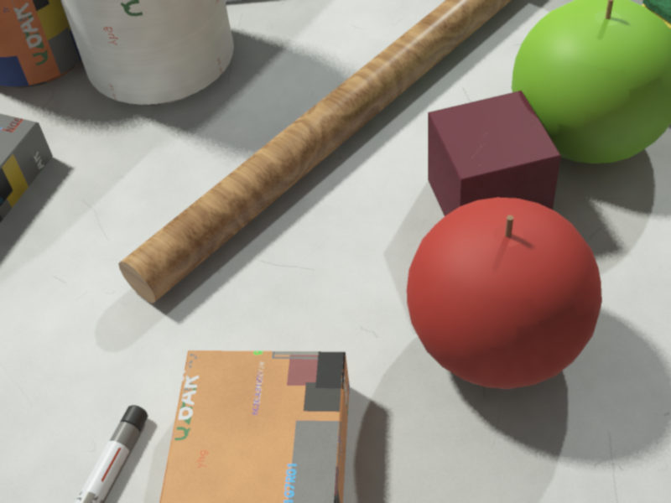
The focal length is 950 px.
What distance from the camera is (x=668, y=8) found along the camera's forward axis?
503 mm

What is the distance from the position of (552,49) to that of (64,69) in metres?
0.282

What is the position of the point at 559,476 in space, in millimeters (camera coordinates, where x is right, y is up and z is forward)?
(89, -90, 378)

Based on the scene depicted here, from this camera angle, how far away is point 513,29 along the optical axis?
0.558 m

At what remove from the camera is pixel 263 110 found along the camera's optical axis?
0.529 metres

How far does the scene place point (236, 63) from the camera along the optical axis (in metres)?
0.557

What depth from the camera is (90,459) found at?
39.8 centimetres

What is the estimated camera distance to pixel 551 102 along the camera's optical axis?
0.442 meters

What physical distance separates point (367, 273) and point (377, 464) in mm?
99

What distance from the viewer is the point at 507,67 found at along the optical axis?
0.537 m

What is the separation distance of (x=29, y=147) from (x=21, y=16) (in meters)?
0.077

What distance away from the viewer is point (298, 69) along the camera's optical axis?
54.9cm

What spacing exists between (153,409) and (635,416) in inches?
8.01

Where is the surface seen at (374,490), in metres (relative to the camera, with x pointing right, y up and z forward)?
(0.016, -0.095, 0.380)

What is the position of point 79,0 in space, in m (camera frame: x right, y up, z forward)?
(-0.131, 0.128, 0.485)

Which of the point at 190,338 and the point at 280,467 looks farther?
the point at 190,338

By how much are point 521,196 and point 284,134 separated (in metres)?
0.123

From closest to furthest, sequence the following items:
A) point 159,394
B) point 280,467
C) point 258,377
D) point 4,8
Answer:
point 280,467 < point 258,377 < point 159,394 < point 4,8

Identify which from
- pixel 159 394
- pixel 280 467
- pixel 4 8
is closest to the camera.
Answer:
pixel 280 467

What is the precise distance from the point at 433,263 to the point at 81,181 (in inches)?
8.72

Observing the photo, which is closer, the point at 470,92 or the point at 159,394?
the point at 159,394

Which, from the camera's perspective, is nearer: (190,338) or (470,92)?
(190,338)

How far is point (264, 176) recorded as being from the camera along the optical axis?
1.521 feet
